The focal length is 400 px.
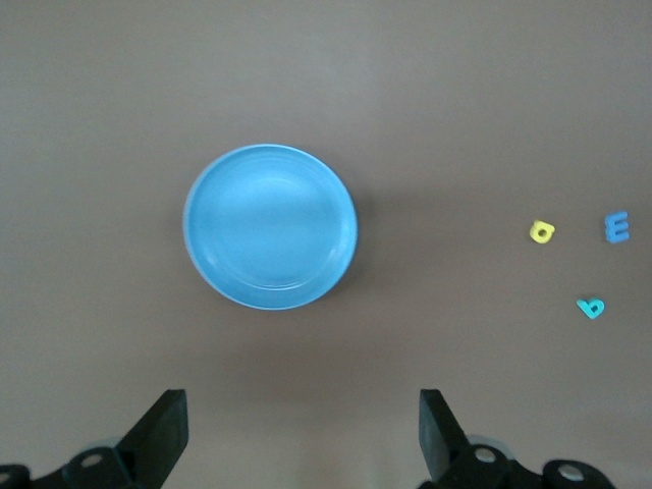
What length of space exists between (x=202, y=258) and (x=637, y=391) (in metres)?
0.635

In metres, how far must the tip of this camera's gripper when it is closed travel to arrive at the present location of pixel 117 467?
0.078

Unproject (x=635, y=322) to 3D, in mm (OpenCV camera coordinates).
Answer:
(419, 101, 536)

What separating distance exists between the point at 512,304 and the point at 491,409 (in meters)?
0.165

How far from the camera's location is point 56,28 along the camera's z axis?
1.355 ft

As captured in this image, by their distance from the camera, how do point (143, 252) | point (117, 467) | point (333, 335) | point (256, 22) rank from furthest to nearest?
point (333, 335) > point (143, 252) > point (256, 22) > point (117, 467)

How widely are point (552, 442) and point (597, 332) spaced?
0.607 ft

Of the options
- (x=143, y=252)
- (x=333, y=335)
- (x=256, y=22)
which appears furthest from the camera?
(x=333, y=335)

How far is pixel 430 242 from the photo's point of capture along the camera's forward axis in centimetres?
49.3

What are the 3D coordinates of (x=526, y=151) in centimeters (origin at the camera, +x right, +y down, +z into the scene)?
(23.4, -11.6, 46.6)

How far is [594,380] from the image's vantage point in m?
0.559

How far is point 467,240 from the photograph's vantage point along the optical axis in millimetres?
495

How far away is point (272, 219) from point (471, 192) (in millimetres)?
242

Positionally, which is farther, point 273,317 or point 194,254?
point 273,317

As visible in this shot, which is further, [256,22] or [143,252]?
[143,252]

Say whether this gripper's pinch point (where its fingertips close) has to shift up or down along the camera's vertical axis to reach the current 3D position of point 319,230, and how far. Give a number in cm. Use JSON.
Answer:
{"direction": "up", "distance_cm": 8.4}

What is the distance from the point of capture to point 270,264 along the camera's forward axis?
48.7 cm

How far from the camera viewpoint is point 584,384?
1.839ft

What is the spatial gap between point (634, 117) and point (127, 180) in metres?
0.598

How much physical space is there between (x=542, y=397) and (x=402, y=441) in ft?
0.692

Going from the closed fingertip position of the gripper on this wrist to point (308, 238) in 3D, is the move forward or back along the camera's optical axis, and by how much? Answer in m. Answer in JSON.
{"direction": "forward", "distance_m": 0.316}

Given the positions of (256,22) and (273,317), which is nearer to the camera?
(256,22)

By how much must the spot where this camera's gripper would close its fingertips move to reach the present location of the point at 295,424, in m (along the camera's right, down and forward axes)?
(-0.037, 0.189, 0.398)

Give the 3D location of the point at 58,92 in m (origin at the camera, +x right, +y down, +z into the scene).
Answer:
(-0.297, -0.172, 0.430)

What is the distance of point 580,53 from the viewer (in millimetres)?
437

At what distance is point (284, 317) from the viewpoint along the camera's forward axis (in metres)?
0.515

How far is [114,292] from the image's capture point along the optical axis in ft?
1.634
